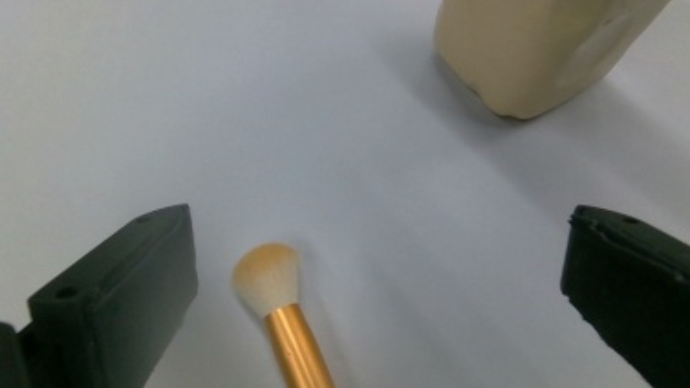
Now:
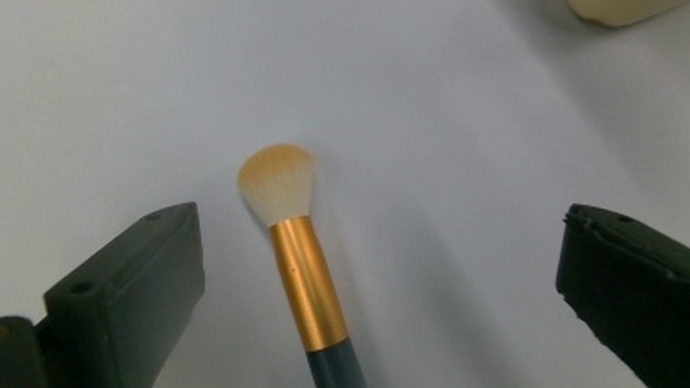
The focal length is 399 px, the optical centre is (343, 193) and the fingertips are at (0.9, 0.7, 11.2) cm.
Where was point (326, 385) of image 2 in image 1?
out of view
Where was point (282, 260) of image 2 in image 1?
[277, 346]
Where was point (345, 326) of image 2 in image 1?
out of view
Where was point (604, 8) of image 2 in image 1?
[514, 104]
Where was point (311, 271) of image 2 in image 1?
[305, 354]
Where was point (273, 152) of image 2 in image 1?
[261, 250]
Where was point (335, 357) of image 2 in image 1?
out of view
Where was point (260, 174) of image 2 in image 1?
[252, 270]
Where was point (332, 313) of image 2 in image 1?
out of view
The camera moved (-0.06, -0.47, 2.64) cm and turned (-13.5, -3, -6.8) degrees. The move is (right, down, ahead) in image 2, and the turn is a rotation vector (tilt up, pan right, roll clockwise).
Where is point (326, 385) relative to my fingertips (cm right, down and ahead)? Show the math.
Match in image 1: out of view, so can't triangulate
Depth ≈ 13.5 cm
Right of the camera = (x - centre x) · depth / focal length = (326 - 343) · 13.5 / 399 = -0.6 cm
Down from the camera = (y - centre y) · depth / focal length = (385 - 193) · 13.5 / 399 = 6.5 cm
Offset = (right, down, depth) - fingertips = (-0.6, 6.5, 13.5) - (0.9, 0.7, 11.2) = (-1.5, 5.8, 2.3) cm
Is that point where the fingertips would close? no
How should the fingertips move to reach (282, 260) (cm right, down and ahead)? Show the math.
Match in image 1: (277, 346)
Lens distortion: small
With the camera's turn undone = (277, 346) rotated by (13.5, 3, 6.8) degrees = (290, 238)
Parallax in y = 238 - 260 = -22 px
Pixels from centre = 238 - 193 = 45 px
Depth = (focal length · move down - pixels from centre · move ahead) / parallax = (399 · (-0.47) - 45 · 2.64) / (-22) = (-187.53 - 118.8) / (-22) = -306.33 / (-22) = 13.9 cm
Right of the camera = (x - centre x) · depth / focal length = (282 - 343) · 13.9 / 399 = -2.1 cm
Down from the camera = (y - centre y) · depth / focal length = (260 - 193) · 13.9 / 399 = 2.3 cm
Offset = (right, down, depth) - fingertips = (-2.1, 2.3, 13.9) - (0.9, 0.7, 11.2) = (-3.0, 1.6, 2.7) cm
Is that point where the fingertips would close? no
